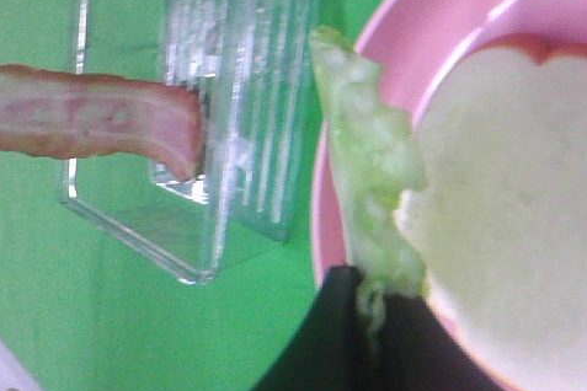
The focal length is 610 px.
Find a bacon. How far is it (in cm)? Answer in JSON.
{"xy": [21, 108], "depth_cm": 29.9}
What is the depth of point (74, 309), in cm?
44.3
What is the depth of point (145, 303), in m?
0.376
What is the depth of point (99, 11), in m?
0.327
